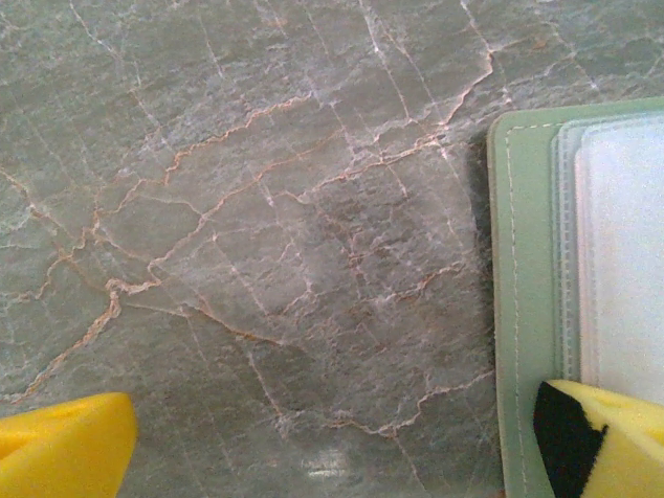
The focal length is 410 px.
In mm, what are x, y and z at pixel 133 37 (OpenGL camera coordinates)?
(-49, 52, -99)

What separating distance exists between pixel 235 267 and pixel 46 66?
0.227 ft

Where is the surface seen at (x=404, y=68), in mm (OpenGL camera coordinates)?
(17, 42, -95)

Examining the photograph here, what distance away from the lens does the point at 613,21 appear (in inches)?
3.62

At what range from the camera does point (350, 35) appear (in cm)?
9.6

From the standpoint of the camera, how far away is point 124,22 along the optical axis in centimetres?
9.9

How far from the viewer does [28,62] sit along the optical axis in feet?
0.332

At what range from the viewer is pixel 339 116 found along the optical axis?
3.82 inches

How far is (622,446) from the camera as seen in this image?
0.067m

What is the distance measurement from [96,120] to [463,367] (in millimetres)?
108

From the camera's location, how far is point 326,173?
9.8 centimetres

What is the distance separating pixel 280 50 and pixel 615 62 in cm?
7.6

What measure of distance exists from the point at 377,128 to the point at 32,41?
88 mm

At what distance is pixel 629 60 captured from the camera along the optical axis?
92 millimetres

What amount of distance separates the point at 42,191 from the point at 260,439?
84mm

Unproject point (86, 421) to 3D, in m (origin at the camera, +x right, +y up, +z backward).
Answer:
(-0.047, -0.033, -0.077)

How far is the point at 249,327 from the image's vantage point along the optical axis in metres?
0.101

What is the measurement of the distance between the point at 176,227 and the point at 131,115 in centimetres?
3.0
